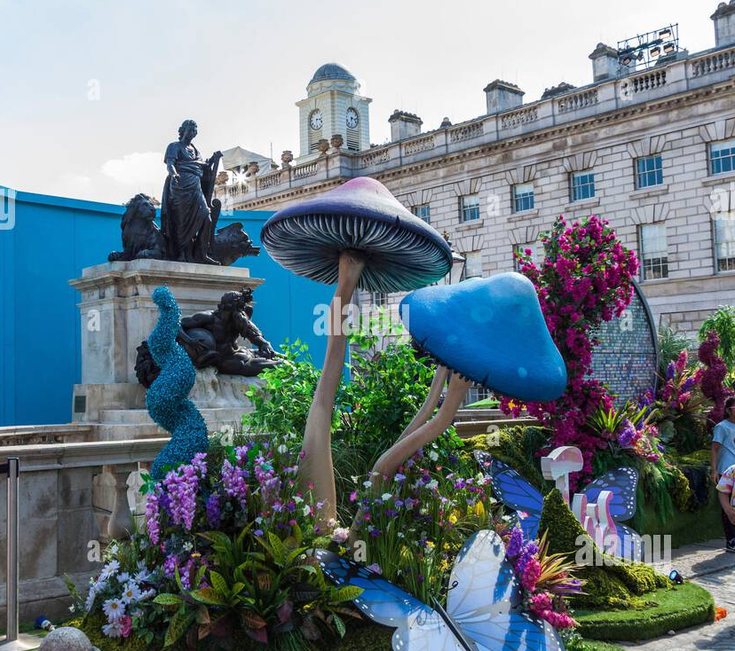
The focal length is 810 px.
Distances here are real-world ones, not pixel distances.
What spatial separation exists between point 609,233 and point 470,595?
584 centimetres

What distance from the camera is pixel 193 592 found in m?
4.47

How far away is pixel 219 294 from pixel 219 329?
38.9 inches

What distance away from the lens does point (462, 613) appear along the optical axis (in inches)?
198

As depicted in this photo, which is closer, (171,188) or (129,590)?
(129,590)

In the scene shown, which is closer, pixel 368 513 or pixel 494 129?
pixel 368 513

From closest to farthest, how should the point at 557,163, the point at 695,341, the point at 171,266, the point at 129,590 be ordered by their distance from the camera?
the point at 129,590
the point at 171,266
the point at 695,341
the point at 557,163

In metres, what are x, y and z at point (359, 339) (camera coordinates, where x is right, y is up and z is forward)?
(-0.06, -0.12, 6.79)

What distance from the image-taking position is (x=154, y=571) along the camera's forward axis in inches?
201

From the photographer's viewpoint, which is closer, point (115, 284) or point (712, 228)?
point (115, 284)

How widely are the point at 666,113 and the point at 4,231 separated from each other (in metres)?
25.2

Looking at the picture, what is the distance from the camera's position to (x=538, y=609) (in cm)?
524

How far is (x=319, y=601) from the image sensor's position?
184 inches

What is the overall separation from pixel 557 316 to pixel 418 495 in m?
4.39

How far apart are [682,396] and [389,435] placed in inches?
266

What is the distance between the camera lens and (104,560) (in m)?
6.02

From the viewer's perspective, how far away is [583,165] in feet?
110

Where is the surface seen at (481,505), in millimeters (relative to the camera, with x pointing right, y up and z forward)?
(843, -1338, 5955)

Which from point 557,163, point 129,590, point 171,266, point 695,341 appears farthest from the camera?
point 557,163

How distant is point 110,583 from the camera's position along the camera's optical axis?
5265 mm

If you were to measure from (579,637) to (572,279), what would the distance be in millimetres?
4788

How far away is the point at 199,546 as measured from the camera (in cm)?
500

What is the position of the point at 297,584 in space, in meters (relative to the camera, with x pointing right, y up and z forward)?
(-0.41, -1.53, 4.70)
